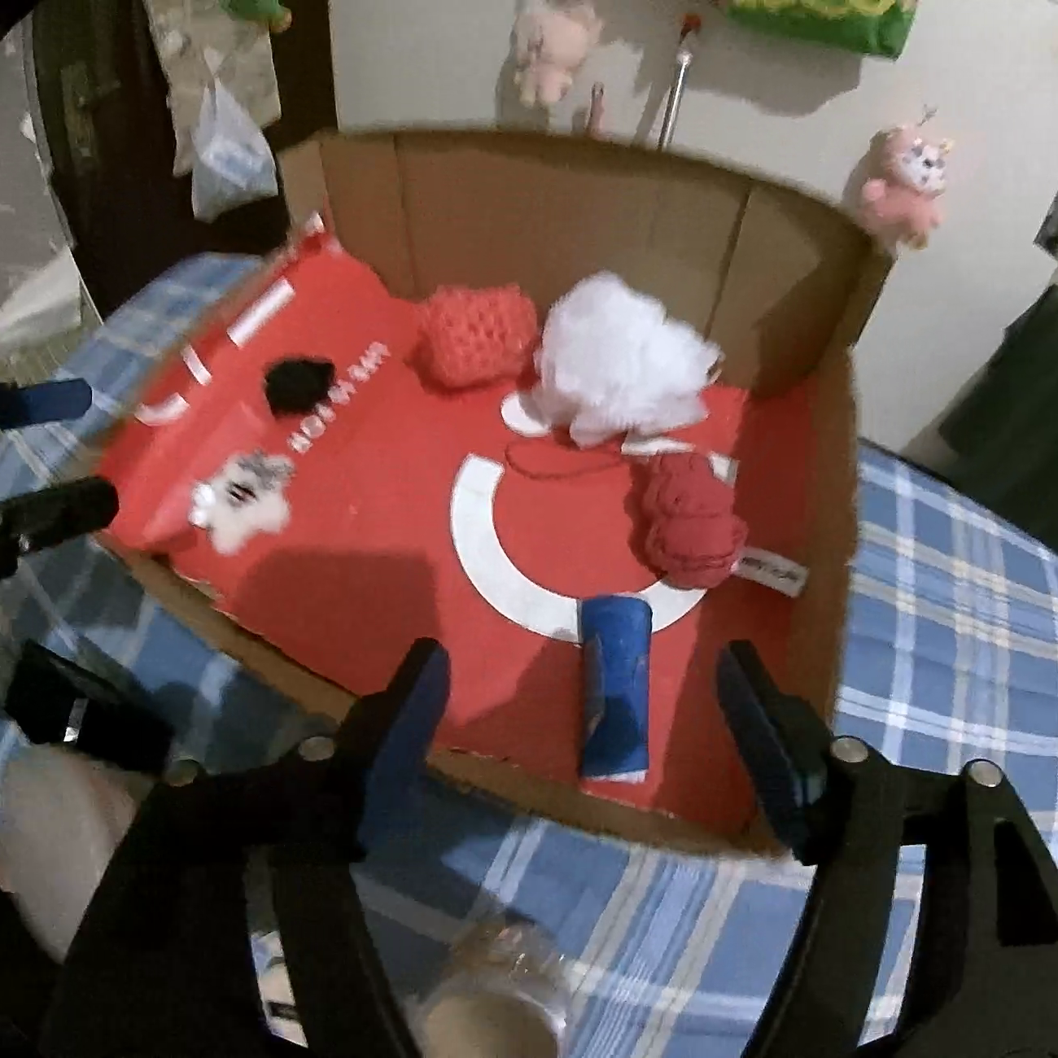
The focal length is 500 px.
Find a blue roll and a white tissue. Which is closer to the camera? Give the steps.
Blue roll: pixel (613, 622), depth: about 20.0 cm
White tissue: pixel (617, 369), depth: about 23.1 cm
Depths: 20.0 < 23.1
Answer: blue roll
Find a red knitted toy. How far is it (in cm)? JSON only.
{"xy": [482, 336], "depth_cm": 24.9}
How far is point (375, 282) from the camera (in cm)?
32.4
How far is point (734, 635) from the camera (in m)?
0.21
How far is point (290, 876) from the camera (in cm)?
4.7
